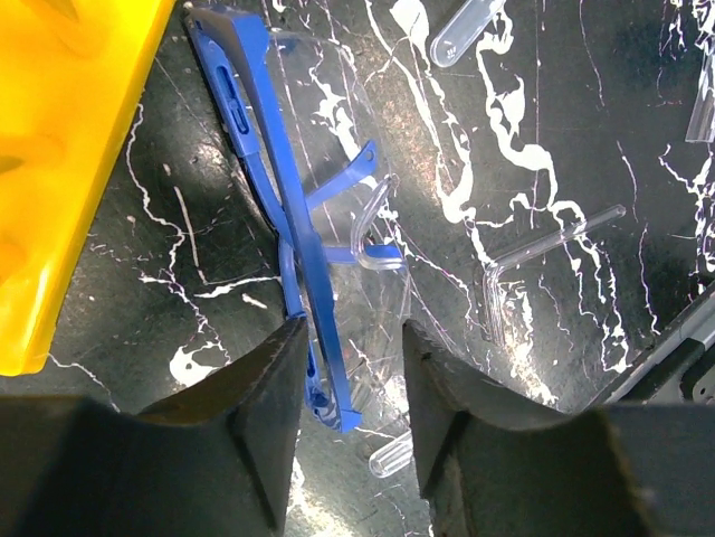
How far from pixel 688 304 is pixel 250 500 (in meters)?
0.340

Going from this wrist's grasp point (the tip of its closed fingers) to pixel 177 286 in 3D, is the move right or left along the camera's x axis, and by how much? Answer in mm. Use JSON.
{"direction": "left", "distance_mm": 63}

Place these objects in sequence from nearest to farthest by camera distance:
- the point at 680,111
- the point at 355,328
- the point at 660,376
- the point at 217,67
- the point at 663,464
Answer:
1. the point at 663,464
2. the point at 217,67
3. the point at 355,328
4. the point at 680,111
5. the point at 660,376

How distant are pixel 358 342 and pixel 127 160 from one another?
114 millimetres

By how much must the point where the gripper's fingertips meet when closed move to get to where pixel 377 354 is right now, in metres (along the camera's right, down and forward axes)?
(0.010, 0.018, 0.051)

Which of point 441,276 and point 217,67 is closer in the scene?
point 217,67

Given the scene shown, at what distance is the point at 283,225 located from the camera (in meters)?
0.160

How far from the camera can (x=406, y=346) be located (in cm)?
14.1

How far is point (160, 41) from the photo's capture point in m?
0.134

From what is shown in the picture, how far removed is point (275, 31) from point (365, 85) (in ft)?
0.123

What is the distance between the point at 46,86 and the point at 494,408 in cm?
13.4

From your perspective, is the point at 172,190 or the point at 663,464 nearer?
the point at 663,464

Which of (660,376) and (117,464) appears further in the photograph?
(660,376)

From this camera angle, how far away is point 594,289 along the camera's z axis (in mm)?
254

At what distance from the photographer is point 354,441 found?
209 millimetres

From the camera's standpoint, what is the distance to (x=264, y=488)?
85 millimetres

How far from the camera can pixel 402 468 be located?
0.228m

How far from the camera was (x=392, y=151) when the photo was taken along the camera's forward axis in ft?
0.579

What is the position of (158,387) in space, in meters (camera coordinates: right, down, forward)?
(-0.075, 0.043, 0.162)

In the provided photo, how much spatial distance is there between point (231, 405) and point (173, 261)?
92 millimetres

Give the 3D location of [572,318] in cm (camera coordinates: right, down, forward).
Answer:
(12.4, 2.7, 25.2)

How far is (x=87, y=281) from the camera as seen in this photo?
143mm

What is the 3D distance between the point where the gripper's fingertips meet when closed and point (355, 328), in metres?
0.043

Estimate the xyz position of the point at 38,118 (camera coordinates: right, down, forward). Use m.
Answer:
(-0.085, -0.041, 0.115)

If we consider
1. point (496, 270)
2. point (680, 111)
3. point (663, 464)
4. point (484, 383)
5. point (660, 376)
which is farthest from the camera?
point (660, 376)

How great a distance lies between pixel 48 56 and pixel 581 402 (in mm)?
313

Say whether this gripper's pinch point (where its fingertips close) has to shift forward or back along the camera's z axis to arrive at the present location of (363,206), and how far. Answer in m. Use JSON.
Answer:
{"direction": "forward", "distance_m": 0.028}
